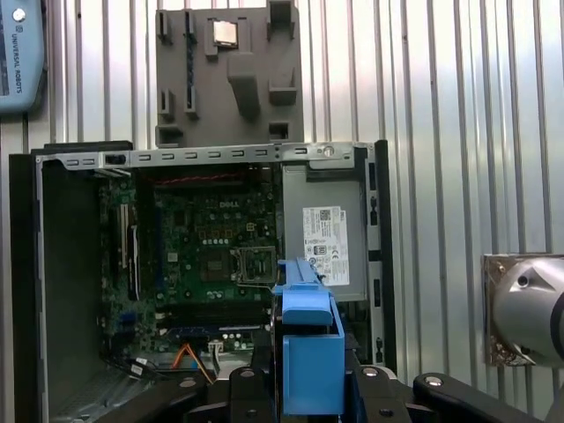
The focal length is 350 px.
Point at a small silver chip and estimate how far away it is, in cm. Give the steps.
Location: (224, 30)
Edges: (225, 21), (225, 46)
Apparent span = 46 - 21 = 25 px
True span ≈ 3.5 cm
Distance = focal length * true span / apparent span = 350 * 3.5 / 25 = 49.0 cm
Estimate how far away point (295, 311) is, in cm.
12.5
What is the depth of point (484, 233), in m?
0.51
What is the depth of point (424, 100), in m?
0.51
